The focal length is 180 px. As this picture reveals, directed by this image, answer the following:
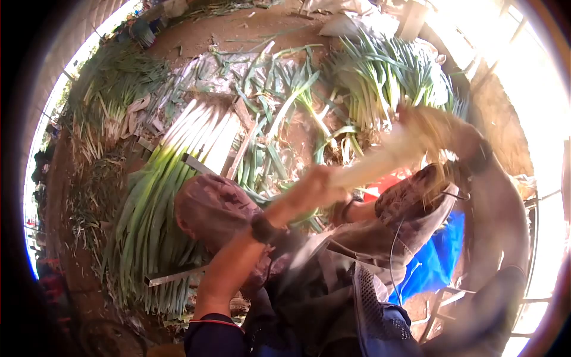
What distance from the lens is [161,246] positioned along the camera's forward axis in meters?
0.41

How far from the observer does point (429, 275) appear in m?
0.58

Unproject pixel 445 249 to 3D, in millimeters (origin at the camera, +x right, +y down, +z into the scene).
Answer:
(716, 331, 624)

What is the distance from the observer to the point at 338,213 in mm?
800

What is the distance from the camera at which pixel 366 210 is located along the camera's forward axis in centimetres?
61.4

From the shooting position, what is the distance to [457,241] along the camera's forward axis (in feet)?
2.07

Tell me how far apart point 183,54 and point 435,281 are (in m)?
2.63

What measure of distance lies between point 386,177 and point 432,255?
0.45m

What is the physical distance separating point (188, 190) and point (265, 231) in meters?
0.19

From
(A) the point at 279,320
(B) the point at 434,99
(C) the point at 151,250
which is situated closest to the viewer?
(A) the point at 279,320

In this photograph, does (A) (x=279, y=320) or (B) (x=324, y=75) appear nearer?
(A) (x=279, y=320)

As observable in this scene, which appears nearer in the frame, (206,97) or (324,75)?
(206,97)

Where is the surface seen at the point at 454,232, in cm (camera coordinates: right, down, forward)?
(81.5, 26.7, 66.2)

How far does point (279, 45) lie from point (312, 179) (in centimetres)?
142.6

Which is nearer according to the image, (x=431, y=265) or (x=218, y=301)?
(x=218, y=301)

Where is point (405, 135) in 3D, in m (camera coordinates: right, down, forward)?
(0.115, -0.049, 0.168)

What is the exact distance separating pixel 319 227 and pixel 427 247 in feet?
1.77

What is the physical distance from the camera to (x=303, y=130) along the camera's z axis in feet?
3.04

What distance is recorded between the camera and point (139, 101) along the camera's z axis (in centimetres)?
98.7

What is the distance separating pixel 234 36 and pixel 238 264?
1.89 m

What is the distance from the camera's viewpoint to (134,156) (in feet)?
3.28

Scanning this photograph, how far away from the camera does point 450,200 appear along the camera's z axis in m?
0.34

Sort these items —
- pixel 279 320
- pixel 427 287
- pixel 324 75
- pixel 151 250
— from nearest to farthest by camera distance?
pixel 279 320 < pixel 151 250 < pixel 427 287 < pixel 324 75
